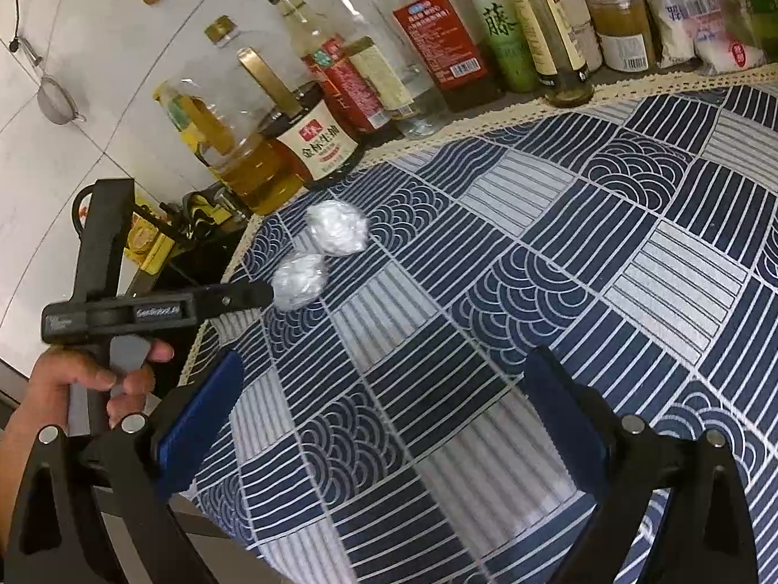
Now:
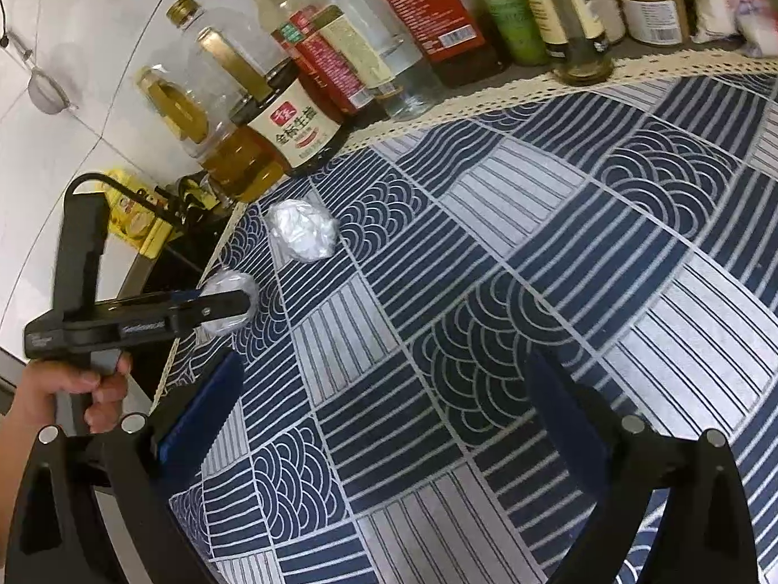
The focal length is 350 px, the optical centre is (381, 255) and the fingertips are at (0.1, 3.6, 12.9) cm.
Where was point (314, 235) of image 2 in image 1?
[352, 230]
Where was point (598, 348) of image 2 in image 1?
[599, 290]
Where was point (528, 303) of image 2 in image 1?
[541, 266]
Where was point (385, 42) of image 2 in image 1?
[403, 70]
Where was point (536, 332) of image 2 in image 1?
[550, 285]
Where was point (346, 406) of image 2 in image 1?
[395, 367]
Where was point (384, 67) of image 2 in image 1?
[405, 92]
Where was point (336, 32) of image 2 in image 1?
[366, 59]
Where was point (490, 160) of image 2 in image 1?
[498, 167]
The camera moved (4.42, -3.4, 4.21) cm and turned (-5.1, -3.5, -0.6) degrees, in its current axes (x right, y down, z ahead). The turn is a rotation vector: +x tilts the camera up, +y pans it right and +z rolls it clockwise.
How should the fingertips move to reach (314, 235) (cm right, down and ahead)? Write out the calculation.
Same point in image 1: (352, 230)
Lens distortion: small
With the camera's turn undone = (352, 230) rotated by (5.1, 3.5, 0.6) degrees = (374, 198)
Parallax in x = 374 − 314 = 60 px
Pixels from centre = 374 − 381 = -7 px
Depth = (focal length × move right − pixels from centre × move ahead) / parallax = (350 × 4.42 − (-7) × 4.21) / 60 = (1547 − (-29.47)) / 60 = 1576.47 / 60 = 26.3 cm
Right of the camera = (x − centre x) × depth / focal length = (314 − 381) × 26.3 / 350 = -5.0 cm
Down from the camera = (y − centre y) × depth / focal length = (235 − 255) × 26.3 / 350 = -1.5 cm
From the fingertips = (right, down, depth) − fingertips = (-5.0, -1.5, 26.3) − (0.1, 3.6, 12.9) = (-5.1, -5.1, 13.4) cm
Would the fingertips close on that exact spot? no
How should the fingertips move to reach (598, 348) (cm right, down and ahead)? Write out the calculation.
Same point in image 1: (599, 290)
Lens distortion: too large to triangulate
Depth ≈ 12.8 cm
Right of the camera ≈ 9.6 cm
Down from the camera ≈ 4.1 cm
From the fingertips = (right, down, depth) − fingertips = (9.6, 4.1, 12.8) − (0.1, 3.6, 12.9) = (9.5, 0.5, -0.1) cm
Would the fingertips close on that exact spot? no
